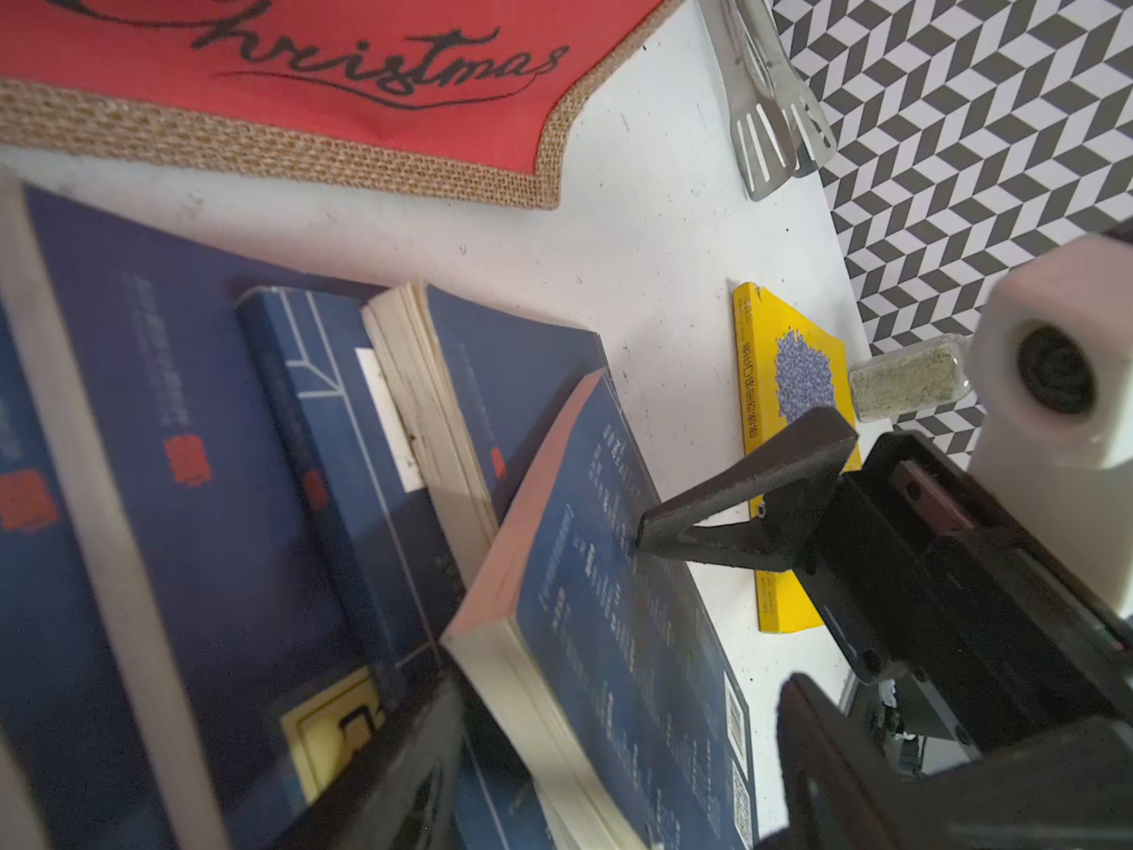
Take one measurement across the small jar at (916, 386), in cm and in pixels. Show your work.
Real size ≈ 5.7 cm
Opposite edges: (906, 347), (923, 411)
Size in pixels = √((923 − 906)² + (411 − 347)²) = 66 px
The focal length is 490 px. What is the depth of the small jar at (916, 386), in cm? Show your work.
Distance = focal length × real size ÷ size in pixels = 490 × 5.7 ÷ 66 = 42.3 cm
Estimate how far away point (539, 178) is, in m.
0.199
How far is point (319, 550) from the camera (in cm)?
10.0
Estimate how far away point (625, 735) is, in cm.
11.1
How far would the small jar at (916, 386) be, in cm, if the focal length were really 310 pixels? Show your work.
Distance = focal length × real size ÷ size in pixels = 310 × 5.7 ÷ 66 = 26.8 cm
